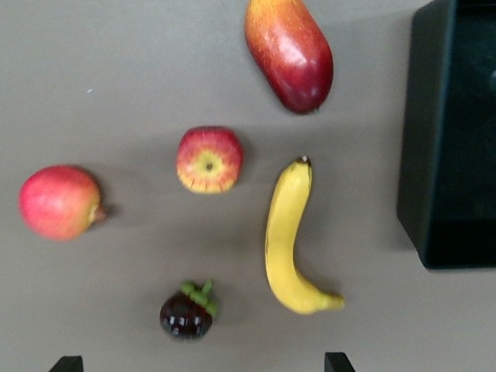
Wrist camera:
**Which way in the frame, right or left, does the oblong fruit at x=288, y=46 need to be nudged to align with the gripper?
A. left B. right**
A.

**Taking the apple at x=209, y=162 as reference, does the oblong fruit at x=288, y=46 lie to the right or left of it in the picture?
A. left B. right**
B.

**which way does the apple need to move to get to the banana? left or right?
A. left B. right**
B.

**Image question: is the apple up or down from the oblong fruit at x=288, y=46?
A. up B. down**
B.

